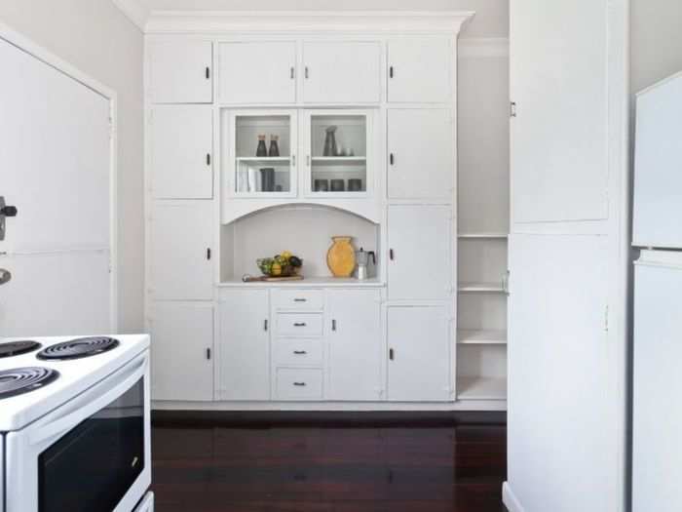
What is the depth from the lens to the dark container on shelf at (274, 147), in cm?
310.9
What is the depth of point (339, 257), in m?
3.30
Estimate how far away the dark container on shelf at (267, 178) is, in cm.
308.8
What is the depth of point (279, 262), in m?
3.21
